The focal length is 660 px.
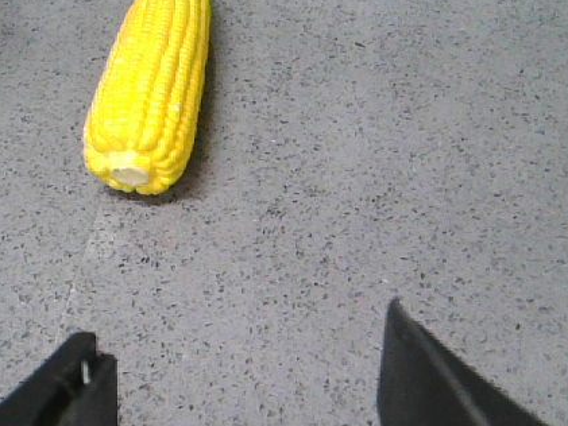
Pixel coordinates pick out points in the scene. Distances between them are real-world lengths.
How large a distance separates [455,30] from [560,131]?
9.4 centimetres

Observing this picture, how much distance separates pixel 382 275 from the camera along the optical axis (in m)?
0.297

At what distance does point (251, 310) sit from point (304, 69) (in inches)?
6.36

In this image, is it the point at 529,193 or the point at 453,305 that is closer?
the point at 453,305

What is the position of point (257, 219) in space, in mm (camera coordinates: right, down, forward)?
(-13, 3, 315)

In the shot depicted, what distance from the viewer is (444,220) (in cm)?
31.7

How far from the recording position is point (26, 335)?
0.902 ft

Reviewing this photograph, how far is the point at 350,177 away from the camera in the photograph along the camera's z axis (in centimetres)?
33.3

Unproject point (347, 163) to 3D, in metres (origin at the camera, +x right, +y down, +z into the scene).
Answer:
(0.032, -0.025, 0.338)

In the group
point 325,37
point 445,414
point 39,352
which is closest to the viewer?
point 445,414

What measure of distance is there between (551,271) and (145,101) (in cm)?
19.3

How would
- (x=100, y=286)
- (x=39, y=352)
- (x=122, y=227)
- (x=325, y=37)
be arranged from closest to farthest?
(x=39, y=352), (x=100, y=286), (x=122, y=227), (x=325, y=37)

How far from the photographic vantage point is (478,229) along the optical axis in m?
0.314

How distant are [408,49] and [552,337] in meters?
0.189

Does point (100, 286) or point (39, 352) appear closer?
point (39, 352)

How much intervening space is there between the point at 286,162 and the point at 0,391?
0.169 metres

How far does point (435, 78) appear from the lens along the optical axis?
1.242 feet

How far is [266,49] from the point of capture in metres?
0.395

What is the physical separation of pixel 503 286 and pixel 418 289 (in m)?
0.036

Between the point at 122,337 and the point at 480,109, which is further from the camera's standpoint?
the point at 480,109

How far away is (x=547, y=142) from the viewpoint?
34.9cm

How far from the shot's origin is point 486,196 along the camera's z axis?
32.6 cm

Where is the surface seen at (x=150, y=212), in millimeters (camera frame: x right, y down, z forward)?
(-64, 0, 317)
